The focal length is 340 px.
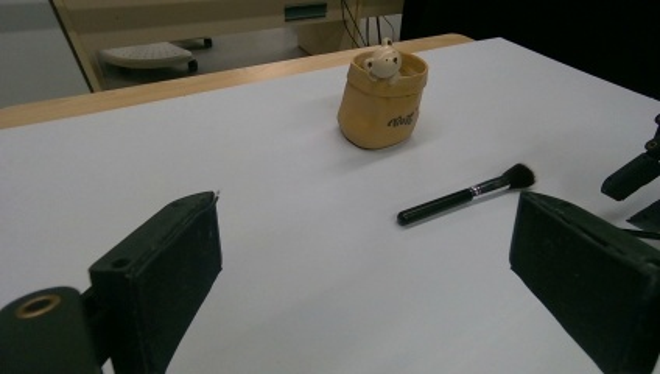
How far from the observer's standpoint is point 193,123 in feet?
1.20

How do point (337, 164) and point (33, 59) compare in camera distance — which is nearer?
point (337, 164)

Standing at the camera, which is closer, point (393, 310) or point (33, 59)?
point (393, 310)

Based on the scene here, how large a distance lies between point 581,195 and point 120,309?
0.38m

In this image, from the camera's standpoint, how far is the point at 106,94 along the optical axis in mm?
437

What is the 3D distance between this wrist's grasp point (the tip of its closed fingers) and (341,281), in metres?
0.13

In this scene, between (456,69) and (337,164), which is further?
(456,69)

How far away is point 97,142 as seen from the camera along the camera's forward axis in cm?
33.1

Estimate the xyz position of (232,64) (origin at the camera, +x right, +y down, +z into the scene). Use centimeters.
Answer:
(-55.6, -69.5, 191.2)

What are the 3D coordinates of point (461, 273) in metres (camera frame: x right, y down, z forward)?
(0.094, 0.062, 0.243)

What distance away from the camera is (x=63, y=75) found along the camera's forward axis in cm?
114.8

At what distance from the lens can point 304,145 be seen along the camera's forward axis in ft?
1.14

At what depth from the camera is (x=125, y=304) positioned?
2.42 inches

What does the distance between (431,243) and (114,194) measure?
26.3 cm

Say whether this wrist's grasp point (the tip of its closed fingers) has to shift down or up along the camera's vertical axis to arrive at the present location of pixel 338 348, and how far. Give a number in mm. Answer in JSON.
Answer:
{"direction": "down", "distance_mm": 87}

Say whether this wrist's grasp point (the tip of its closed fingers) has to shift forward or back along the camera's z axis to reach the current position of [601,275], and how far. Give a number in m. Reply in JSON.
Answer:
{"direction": "back", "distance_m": 0.049}

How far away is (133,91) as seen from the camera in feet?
1.47

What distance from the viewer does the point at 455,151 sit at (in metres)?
0.36

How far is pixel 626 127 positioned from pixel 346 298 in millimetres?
438

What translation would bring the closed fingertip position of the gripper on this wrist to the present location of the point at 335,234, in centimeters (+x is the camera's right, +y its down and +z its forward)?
(-0.6, 2.9, 15.0)

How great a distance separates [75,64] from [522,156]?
4.584 feet

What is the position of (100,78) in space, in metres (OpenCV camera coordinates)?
(-0.927, -0.437, 1.349)

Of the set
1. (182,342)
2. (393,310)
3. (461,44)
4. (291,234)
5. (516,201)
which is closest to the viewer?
(182,342)

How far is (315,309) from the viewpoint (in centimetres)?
21.5

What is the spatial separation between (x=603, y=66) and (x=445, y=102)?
1.04 metres

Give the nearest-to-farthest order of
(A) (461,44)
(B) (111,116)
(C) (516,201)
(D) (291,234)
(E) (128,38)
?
(D) (291,234) < (C) (516,201) < (B) (111,116) < (A) (461,44) < (E) (128,38)

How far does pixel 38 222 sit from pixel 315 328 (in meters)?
0.23
